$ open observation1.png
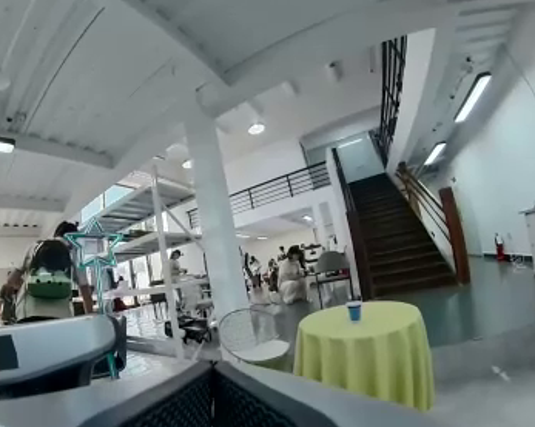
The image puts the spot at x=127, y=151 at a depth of 2.48 metres.
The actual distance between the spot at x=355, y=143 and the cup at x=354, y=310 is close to 8.10 metres.
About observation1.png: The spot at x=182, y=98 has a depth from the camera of 2.12 metres.
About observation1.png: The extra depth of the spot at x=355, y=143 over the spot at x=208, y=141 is 6.04 metres.
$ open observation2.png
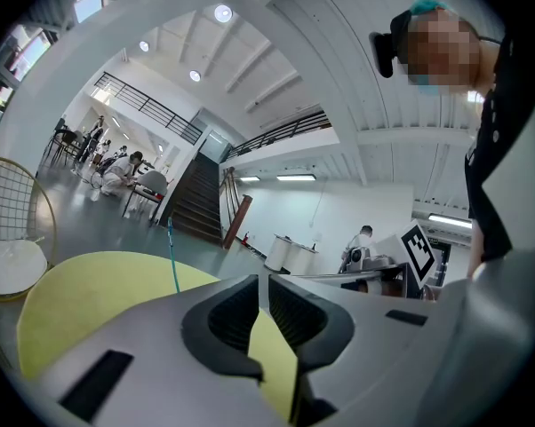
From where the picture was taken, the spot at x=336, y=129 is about 1.49 metres away.
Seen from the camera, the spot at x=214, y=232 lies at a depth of 2.74 metres.
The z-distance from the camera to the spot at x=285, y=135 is 3.34 metres.
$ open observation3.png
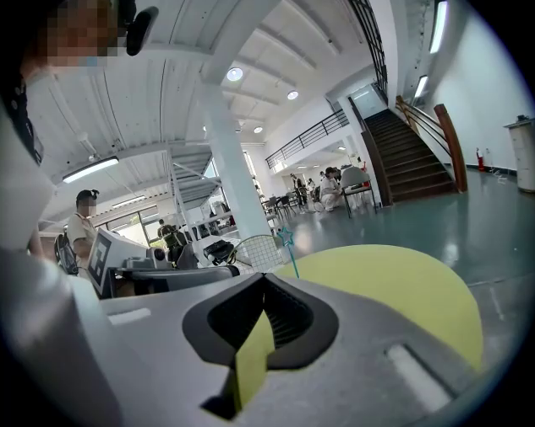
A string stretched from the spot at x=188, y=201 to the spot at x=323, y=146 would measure 5.89 metres.
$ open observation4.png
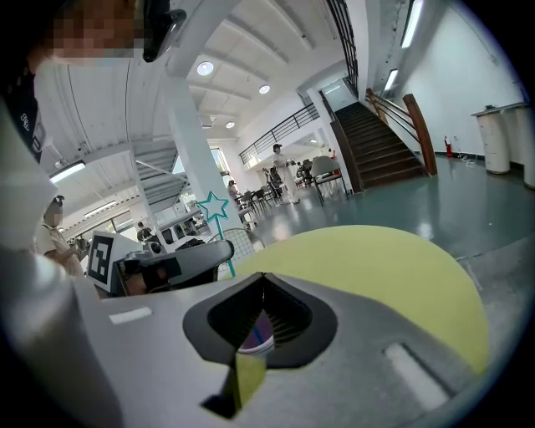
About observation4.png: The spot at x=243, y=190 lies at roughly 6.98 metres from the camera.
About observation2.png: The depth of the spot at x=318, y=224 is 2.79 metres.
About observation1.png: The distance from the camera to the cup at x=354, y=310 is 0.97 metres.
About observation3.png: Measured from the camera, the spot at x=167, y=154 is 0.94 metres away.
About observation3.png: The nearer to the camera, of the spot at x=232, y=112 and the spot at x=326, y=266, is the spot at x=326, y=266.
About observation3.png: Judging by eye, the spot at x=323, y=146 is 5.18 metres from the camera.
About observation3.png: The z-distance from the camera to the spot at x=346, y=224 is 1.74 metres.
